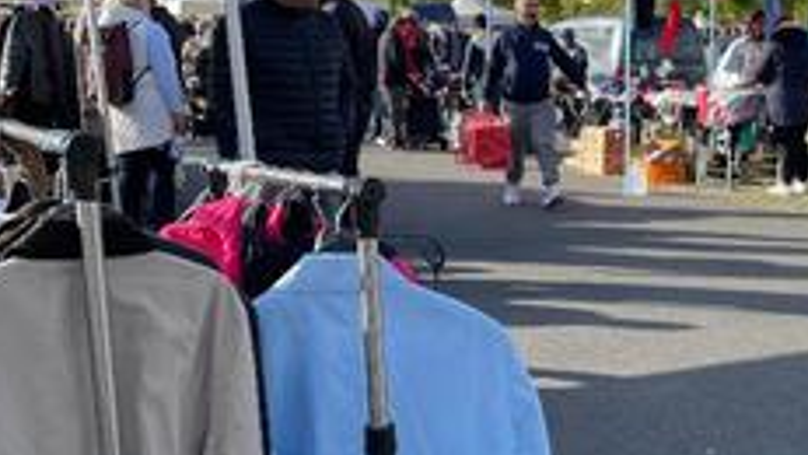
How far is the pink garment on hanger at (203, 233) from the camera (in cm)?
316.0
